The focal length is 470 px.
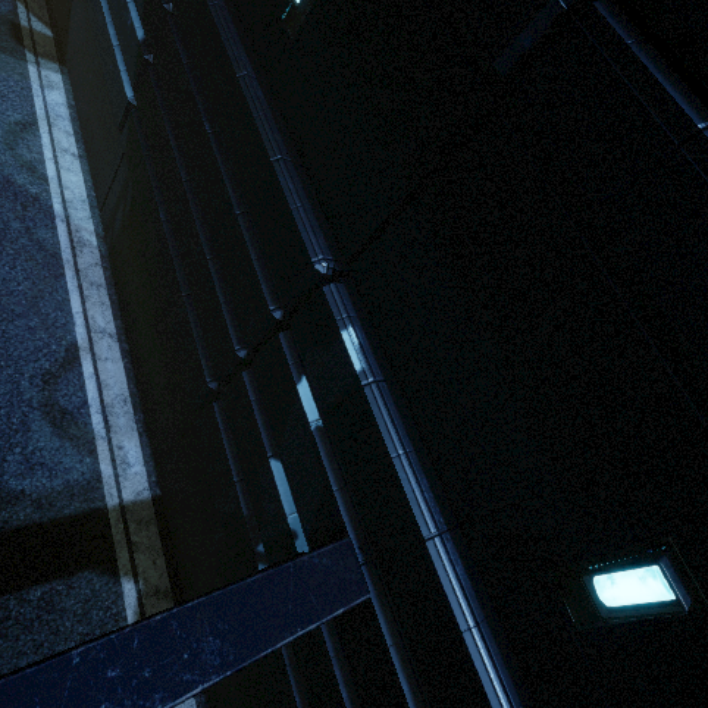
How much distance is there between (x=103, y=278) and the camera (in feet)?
33.7

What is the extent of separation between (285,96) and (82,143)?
861 centimetres

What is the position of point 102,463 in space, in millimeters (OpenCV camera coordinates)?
(-4361, 1897, 8405)

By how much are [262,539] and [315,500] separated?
4.18 feet

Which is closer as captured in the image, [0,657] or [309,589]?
[309,589]

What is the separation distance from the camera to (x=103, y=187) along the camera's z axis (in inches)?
422

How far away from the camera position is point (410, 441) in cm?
446

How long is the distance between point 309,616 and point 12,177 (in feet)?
35.8

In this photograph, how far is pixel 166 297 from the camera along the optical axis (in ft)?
25.8

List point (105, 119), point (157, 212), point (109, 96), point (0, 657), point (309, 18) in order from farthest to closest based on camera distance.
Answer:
point (105, 119)
point (109, 96)
point (157, 212)
point (0, 657)
point (309, 18)

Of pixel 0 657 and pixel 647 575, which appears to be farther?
pixel 0 657

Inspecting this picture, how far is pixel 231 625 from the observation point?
3.67 meters

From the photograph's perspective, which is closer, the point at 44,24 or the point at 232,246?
the point at 232,246

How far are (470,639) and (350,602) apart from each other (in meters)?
1.13

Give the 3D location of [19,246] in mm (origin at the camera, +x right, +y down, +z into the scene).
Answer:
(-6530, -2116, 9526)

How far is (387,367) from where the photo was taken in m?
4.81

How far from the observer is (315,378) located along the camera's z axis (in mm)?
5112

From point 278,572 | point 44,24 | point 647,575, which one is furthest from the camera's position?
point 44,24

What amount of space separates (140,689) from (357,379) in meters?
2.82

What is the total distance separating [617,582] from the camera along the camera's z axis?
3.03m

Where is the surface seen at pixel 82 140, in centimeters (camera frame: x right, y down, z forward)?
(-665, -526, 1186)

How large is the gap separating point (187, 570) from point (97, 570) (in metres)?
1.31

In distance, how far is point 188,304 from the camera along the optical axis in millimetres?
7361
